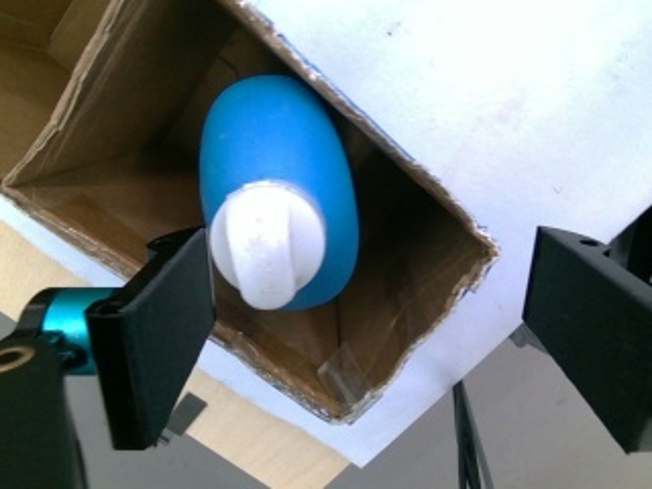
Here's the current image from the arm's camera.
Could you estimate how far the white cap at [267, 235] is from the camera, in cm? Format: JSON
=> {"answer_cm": 11.5}
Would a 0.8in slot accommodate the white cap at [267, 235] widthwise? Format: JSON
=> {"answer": false}
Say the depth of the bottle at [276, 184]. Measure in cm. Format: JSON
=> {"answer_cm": 12.3}
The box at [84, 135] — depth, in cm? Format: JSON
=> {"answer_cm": 16.9}
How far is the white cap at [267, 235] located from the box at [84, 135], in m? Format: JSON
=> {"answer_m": 0.103}
